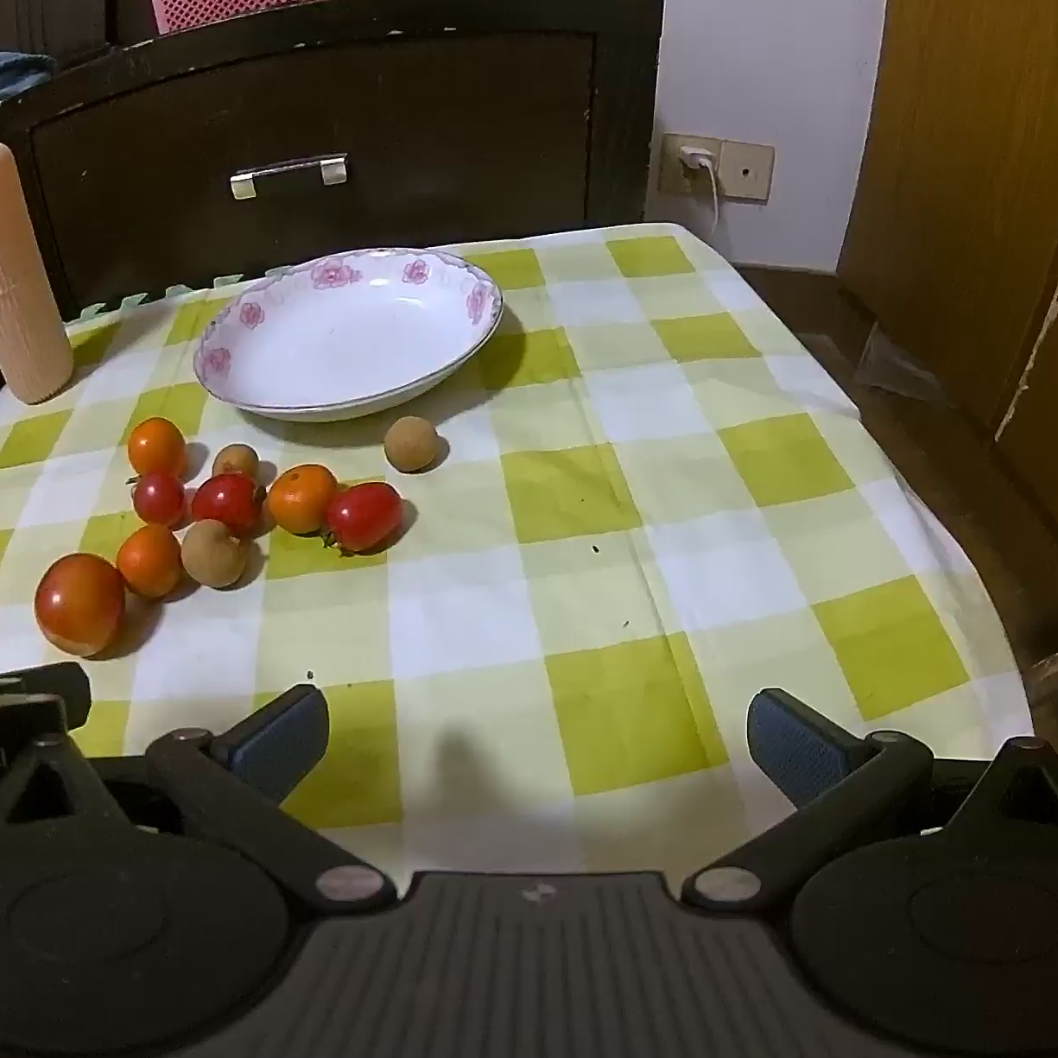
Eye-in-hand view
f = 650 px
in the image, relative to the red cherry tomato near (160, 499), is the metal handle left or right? right
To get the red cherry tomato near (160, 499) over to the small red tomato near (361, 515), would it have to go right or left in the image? right
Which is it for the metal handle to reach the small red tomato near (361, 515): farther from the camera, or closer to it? closer
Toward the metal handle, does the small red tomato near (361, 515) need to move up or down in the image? up
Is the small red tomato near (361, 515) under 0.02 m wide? no
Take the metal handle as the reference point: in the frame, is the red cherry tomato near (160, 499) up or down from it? down
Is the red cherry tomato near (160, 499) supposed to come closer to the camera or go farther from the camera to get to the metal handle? farther
